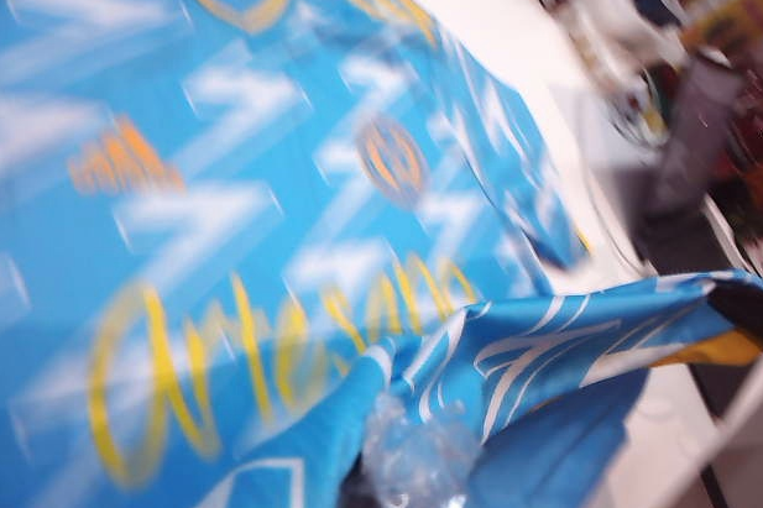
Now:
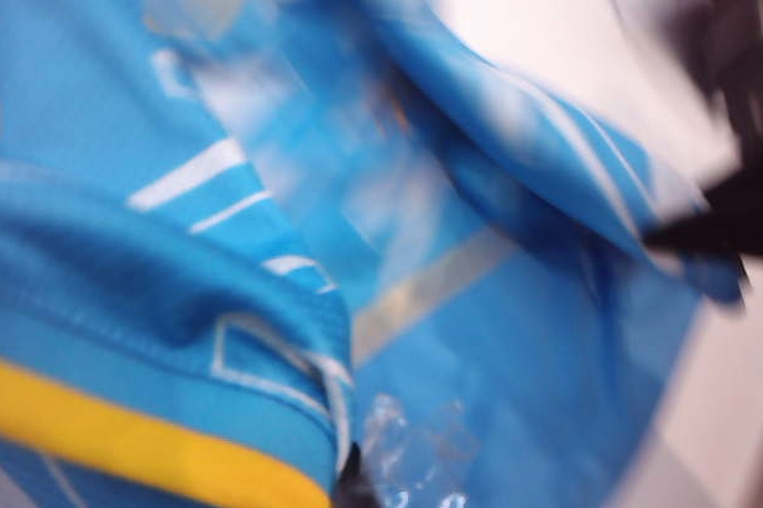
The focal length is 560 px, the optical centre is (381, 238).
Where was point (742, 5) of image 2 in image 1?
[681, 194]
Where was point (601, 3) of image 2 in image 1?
[571, 157]
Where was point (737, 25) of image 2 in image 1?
[675, 208]
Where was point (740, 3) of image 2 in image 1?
[680, 191]
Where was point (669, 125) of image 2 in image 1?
[599, 263]
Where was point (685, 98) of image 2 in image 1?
[620, 250]
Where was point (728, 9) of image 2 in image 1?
[669, 193]
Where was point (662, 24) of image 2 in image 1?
[618, 191]
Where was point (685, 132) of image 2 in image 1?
[611, 274]
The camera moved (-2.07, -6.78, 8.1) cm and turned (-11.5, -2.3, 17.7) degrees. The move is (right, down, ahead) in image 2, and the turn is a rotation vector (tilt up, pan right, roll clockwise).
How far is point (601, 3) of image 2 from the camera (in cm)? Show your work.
Same point in image 1: (571, 157)
Lens distortion: small
Without the rotation = (571, 157) rotated by (11.5, 2.3, -17.7) degrees = (554, -26)
Parallax in x = 554 − 601 = -47 px
Pixels from centre = 554 − 381 = 173 px
Depth = (focal length × move right − pixels from centre × move ahead) ÷ parallax = (560 × (-2.07) − 173 × 8.1) ÷ (-47) = (-1159.2 − 1401.3) ÷ (-47) = -2560.5 ÷ (-47) = 54.5 cm
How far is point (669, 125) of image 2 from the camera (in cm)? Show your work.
Same point in image 1: (599, 263)
Lens distortion: small
Without the rotation = (599, 263) rotated by (11.5, 2.3, -17.7) degrees = (610, 77)
Parallax in x = 610 − 669 = -59 px
Pixels from centre = 610 − 381 = 229 px
Depth = (focal length × move right − pixels from centre × move ahead) ÷ parallax = (560 × (-2.07) − 229 × 8.1) ÷ (-59) = (-1159.2 − 1854.9) ÷ (-59) = -3014.1 ÷ (-59) = 51.1 cm
